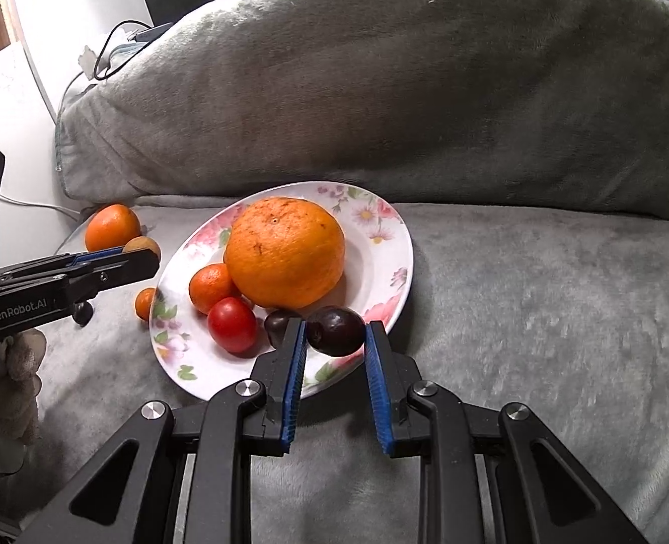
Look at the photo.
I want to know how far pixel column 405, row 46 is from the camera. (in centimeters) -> 15.3
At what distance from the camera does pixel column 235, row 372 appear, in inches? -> 6.3
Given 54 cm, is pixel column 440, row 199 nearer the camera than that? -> yes
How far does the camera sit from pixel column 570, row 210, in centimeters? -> 19.3
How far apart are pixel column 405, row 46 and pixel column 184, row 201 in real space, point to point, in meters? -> 0.305
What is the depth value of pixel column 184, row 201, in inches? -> 13.5
